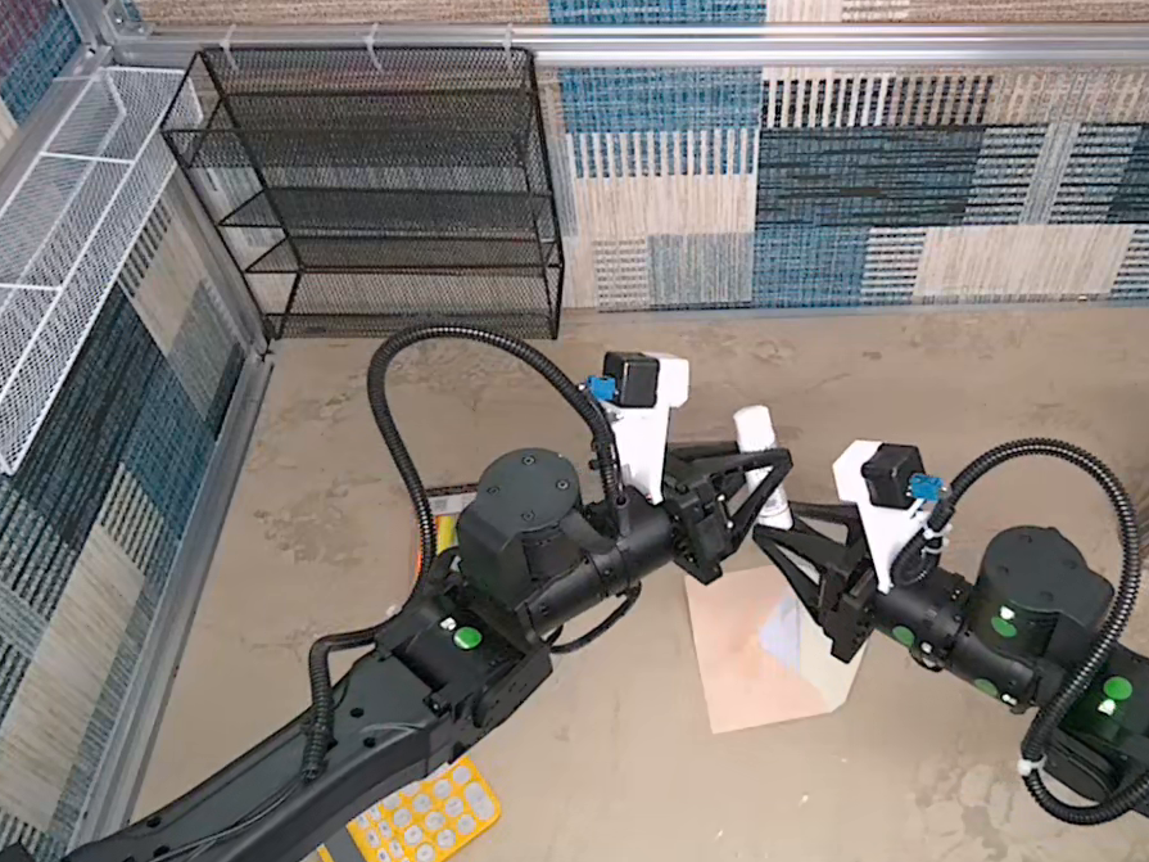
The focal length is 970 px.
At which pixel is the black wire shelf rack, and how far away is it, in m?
(362, 185), 1.117 m
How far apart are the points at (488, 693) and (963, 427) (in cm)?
73.0
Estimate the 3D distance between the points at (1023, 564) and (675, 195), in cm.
70.6
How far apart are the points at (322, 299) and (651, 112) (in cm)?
44.1
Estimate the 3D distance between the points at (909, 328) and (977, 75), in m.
0.315
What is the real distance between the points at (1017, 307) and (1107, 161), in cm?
22.2
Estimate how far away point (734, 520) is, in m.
0.649
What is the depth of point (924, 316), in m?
1.228
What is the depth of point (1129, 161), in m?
1.105
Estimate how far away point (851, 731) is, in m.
0.900
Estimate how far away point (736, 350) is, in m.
1.196
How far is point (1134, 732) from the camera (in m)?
0.547
